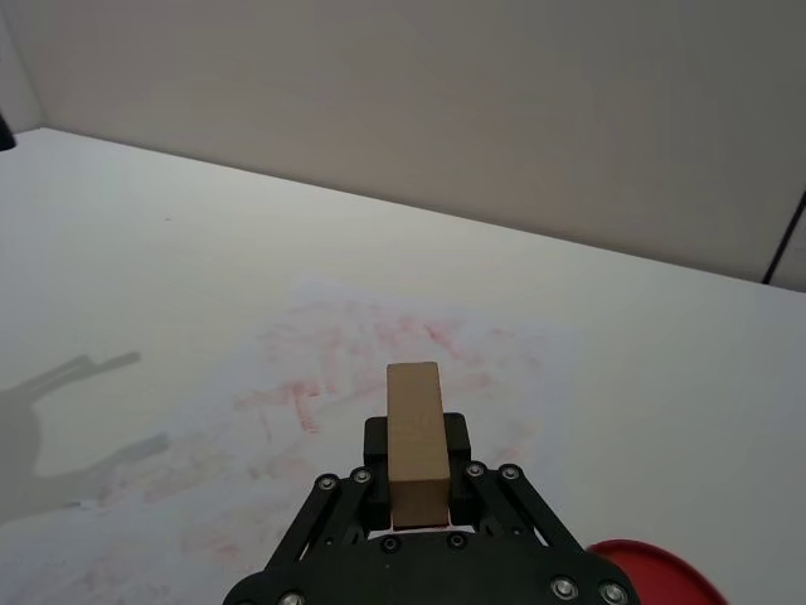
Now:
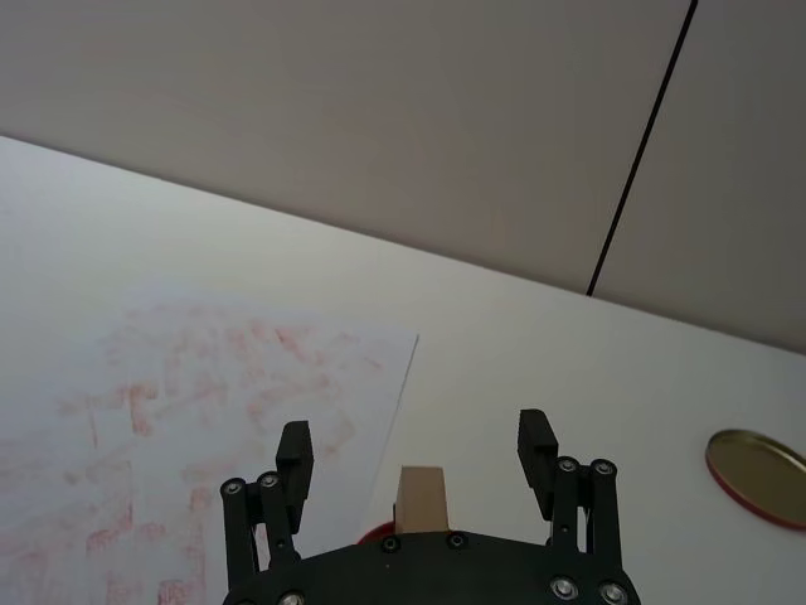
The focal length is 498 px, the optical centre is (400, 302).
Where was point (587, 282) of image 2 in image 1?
[763, 270]
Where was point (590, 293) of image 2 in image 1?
[766, 280]
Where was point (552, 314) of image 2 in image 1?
[726, 305]
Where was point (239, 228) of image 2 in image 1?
[373, 225]
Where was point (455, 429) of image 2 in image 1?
[636, 433]
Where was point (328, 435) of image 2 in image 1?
[497, 437]
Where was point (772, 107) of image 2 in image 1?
out of view
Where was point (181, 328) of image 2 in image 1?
[332, 325]
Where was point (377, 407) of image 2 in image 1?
[544, 408]
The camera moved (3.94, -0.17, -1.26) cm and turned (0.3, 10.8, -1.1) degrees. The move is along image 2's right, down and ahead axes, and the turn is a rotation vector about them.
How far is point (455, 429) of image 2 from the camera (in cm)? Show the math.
Same point in image 1: (636, 433)
Lens distortion: small
With the camera's turn undone = (636, 433) rotated by (-0.3, -10.8, 1.1) degrees = (527, 430)
Parallax in x = 527 - 455 = 72 px
Pixels from centre = 527 - 400 = 127 px
Depth = (focal length * move right - pixels from centre * move ahead) / parallax = (498 * 3.94 - 127 * (-1.26)) / 72 = (1962.12 - (-160.02)) / 72 = 2122.14 / 72 = 29.5 cm
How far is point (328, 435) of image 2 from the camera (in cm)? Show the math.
Same point in image 1: (497, 437)
Lens distortion: small
With the camera's turn undone = (497, 437) rotated by (-0.3, -10.8, 1.1) degrees = (399, 438)
Parallax in x = 399 - 328 = 71 px
Pixels from centre = 399 - 400 = -1 px
Depth = (focal length * move right - pixels from centre * move ahead) / parallax = (498 * 3.94 - (-1) * (-1.26)) / 71 = (1962.12 - 1.26) / 71 = 1960.86 / 71 = 27.6 cm
